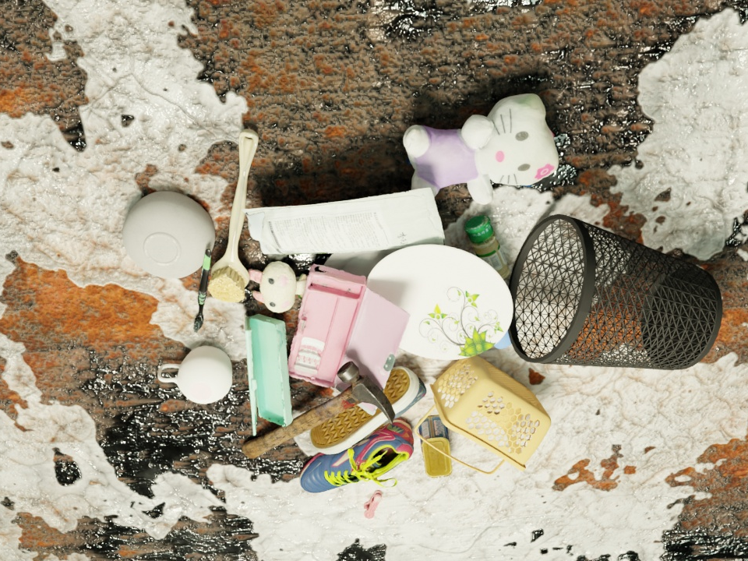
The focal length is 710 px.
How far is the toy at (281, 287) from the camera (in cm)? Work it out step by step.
Opposite edges: (249, 276), (306, 276)
Real size parallel to the image plane ≈ 8.9 cm
Size in pixels = 306 - 249 = 57 px
Depth = focal length * real size / size in pixels = 710 * 8.9 / 57 = 110.9 cm
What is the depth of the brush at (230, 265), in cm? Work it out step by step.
Opposite edges: (257, 134), (222, 300)
Real size parallel to the image plane ≈ 25.0 cm
Size in pixels = sqrt((257 - 222)^2 + (300 - 134)^2) = 170 px
Depth = focal length * real size / size in pixels = 710 * 25.0 / 170 = 104.4 cm
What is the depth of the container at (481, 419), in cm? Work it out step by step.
Opposite edges: (438, 376), (542, 439)
Real size parallel to the image plane ≈ 20.6 cm
Size in pixels = sqrt((542 - 438)^2 + (439 - 376)^2) = 122 px
Depth = focal length * real size / size in pixels = 710 * 20.6 / 122 = 119.9 cm
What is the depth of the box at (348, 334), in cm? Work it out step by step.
Opposite edges: (363, 276), (335, 388)
Real size parallel to the image plane ≈ 18.5 cm
Size in pixels = sqrt((363 - 335)^2 + (388 - 276)^2) = 115 px
Depth = focal length * real size / size in pixels = 710 * 18.5 / 115 = 114.2 cm
